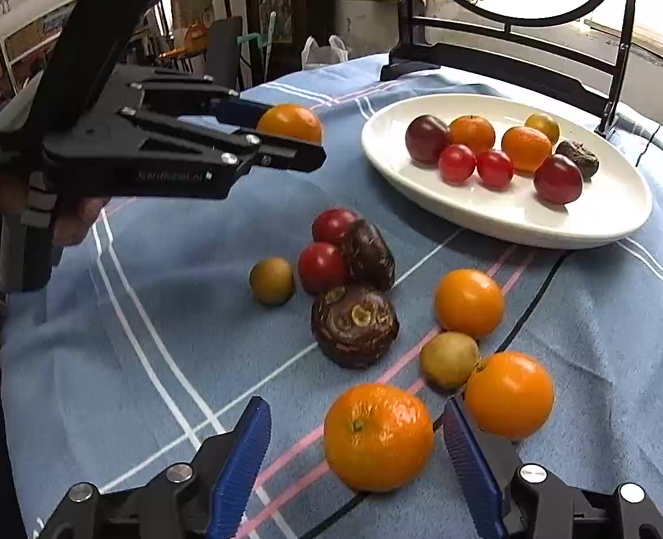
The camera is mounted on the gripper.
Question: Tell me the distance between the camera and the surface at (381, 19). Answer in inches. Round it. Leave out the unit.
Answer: 50

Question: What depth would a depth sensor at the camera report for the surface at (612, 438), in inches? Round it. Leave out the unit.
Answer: 4

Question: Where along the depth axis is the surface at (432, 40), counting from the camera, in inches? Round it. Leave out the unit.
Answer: 46

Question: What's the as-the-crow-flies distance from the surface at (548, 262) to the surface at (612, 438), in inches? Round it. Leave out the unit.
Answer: 5

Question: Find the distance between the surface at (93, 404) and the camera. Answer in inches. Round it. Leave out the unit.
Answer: 6

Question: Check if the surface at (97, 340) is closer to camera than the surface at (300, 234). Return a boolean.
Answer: True

